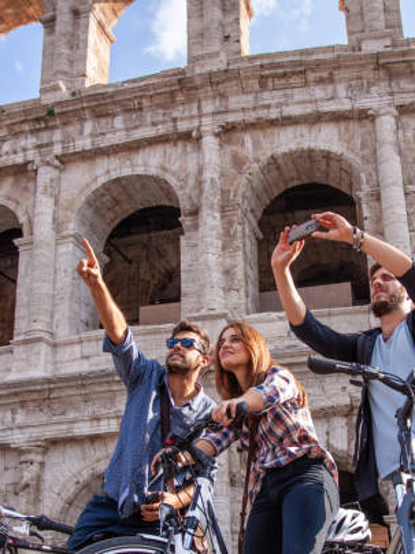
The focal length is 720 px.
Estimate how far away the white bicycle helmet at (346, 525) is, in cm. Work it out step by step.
Edges: (327, 532), (371, 532)
Actual size ≈ 21.4 cm
Size in pixels = 371 - 327 = 44 px
Distance from the camera = focal length · actual size / size in pixels = 720 · 21.4 / 44 = 350.2 cm
